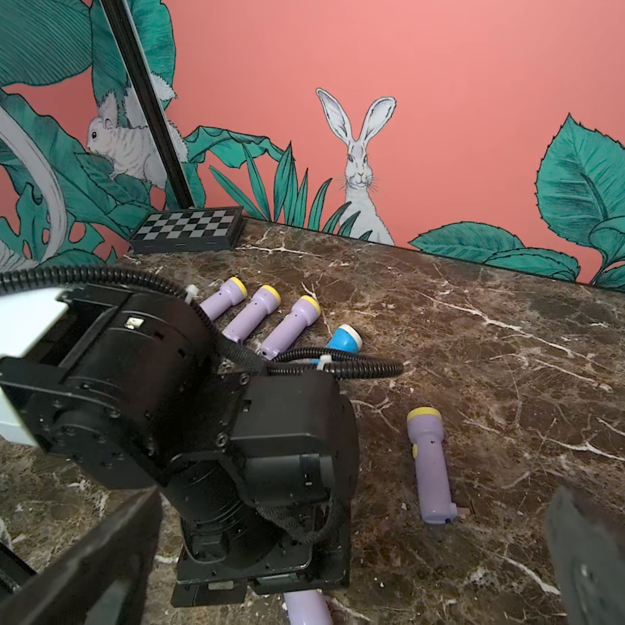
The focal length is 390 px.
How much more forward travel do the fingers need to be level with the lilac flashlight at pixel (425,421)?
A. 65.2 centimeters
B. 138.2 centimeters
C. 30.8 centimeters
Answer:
C
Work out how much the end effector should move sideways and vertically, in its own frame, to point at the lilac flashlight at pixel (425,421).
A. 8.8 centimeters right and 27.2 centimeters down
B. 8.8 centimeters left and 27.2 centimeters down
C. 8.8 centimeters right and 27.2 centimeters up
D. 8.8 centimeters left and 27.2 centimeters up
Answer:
A
